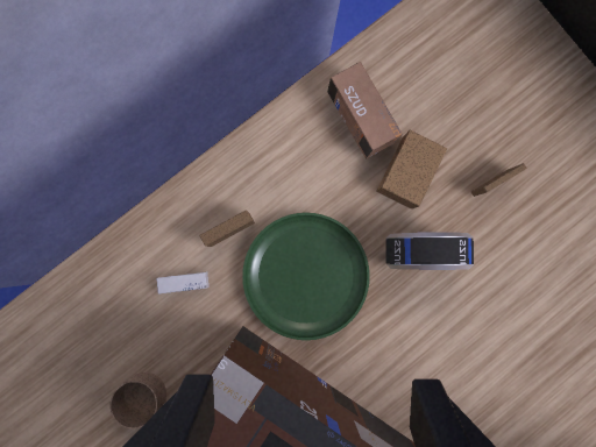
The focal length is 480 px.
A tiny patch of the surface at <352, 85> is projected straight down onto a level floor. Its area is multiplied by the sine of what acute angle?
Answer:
90 degrees.
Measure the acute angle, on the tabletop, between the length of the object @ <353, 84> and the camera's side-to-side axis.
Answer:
61 degrees.
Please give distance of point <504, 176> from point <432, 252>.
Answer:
13 centimeters.
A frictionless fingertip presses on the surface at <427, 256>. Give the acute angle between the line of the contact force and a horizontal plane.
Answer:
72 degrees.
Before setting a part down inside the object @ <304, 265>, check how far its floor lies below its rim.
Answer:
1 centimeter.
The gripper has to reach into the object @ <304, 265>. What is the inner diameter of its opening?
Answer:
13 centimeters.
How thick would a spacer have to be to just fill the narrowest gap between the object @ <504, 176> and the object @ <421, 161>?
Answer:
5 centimeters.
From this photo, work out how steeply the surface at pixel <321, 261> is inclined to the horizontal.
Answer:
0 degrees.
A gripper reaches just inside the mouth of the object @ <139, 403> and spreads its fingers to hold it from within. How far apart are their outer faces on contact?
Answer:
4 centimeters.
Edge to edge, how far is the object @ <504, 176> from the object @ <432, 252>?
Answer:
5 centimeters.
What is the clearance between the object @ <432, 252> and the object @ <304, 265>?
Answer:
2 centimeters.
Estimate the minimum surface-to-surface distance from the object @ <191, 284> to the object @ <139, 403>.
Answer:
9 centimeters.
